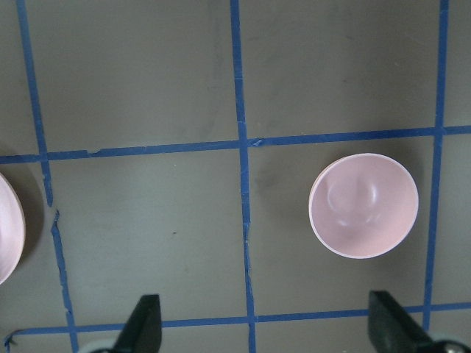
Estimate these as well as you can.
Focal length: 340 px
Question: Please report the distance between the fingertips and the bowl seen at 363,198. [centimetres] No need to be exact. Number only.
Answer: 30

